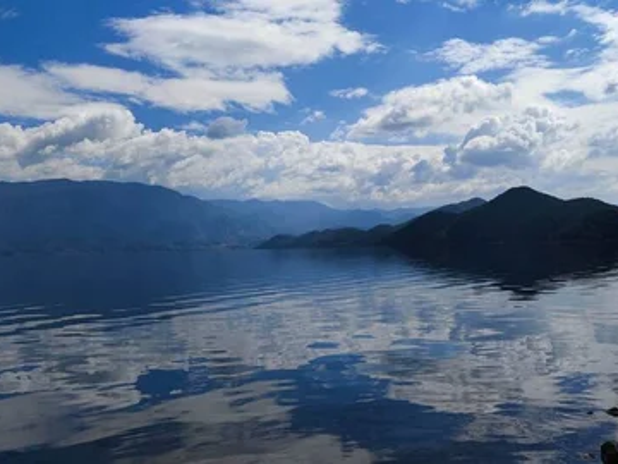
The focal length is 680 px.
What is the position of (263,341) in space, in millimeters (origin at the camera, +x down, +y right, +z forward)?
(10092, -4189, 62754)

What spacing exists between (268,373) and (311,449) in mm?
17428

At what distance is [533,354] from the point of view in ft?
173

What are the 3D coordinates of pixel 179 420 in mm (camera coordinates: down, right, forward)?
(9929, -6828, 35916)

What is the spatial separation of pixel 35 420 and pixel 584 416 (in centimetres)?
2914

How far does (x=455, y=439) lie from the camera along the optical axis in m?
32.1

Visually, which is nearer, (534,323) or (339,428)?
(339,428)

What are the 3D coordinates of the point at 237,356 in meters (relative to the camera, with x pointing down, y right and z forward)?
(10.03, -5.72, 54.68)

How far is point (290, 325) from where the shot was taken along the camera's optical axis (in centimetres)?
7378

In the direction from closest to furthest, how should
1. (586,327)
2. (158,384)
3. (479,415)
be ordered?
(479,415) < (158,384) < (586,327)

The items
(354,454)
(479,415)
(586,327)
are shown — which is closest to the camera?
(354,454)

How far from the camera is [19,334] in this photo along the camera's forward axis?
71.9m

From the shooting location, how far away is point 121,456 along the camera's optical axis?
30.4 metres

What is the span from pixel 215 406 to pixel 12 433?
10504 millimetres

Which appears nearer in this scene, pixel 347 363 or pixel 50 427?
pixel 50 427

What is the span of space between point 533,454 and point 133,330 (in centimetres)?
5122

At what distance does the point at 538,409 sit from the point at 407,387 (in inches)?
338

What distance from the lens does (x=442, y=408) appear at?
37543 mm

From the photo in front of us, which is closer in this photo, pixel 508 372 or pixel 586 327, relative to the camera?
pixel 508 372

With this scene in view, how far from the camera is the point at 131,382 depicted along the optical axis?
45.6 m

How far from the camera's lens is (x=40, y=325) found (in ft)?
259

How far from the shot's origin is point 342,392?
41.9 m

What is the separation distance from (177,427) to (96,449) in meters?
4.40
